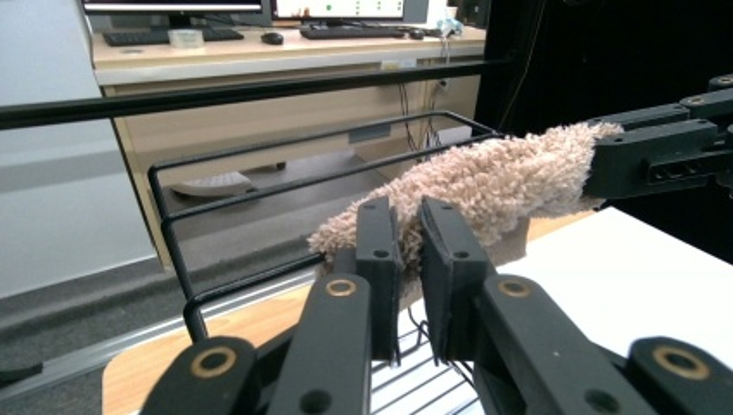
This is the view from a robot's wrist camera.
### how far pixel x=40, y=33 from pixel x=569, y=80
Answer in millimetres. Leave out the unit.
1671

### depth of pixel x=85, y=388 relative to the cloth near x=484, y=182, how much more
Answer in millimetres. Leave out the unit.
879

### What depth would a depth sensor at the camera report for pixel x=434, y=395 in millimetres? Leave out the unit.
367

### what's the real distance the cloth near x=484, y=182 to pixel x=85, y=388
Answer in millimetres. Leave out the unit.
1284

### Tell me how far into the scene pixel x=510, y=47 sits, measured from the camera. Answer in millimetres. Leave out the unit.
1390

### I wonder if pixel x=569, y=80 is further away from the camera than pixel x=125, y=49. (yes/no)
Yes.

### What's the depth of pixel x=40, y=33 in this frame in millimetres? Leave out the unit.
906

